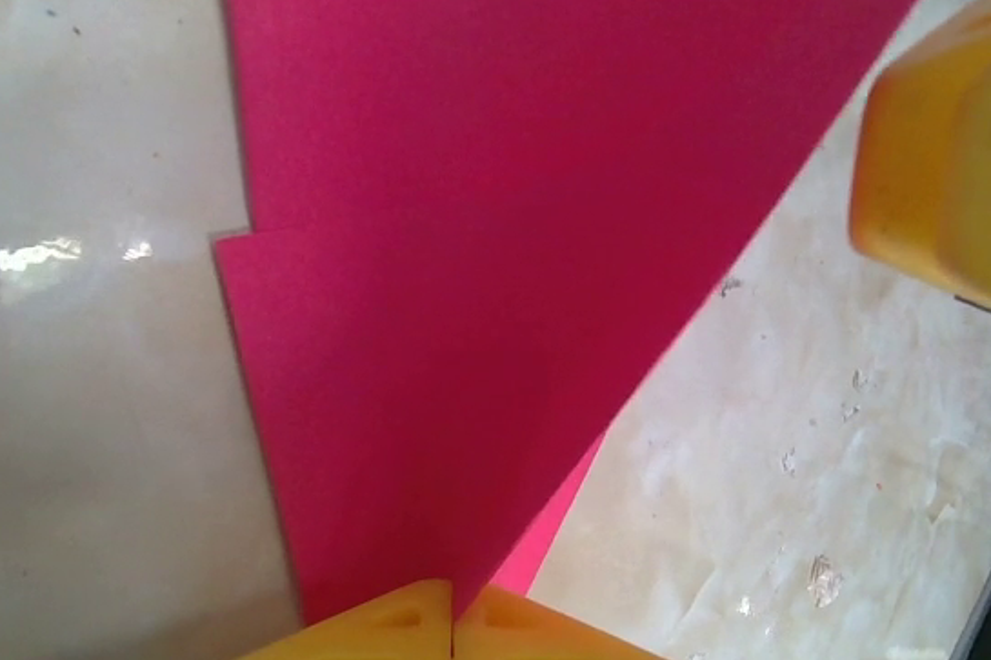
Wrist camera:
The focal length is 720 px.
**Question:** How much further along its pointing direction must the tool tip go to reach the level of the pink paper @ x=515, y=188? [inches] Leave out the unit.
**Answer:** 1.3

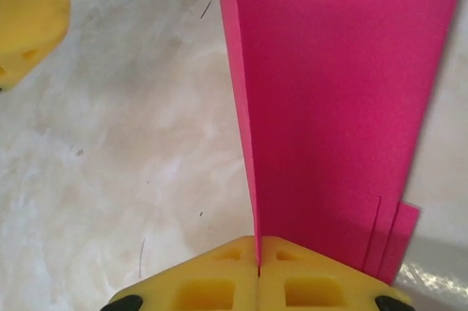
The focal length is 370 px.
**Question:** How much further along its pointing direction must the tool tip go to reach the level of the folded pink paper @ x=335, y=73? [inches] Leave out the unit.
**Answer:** 1.6

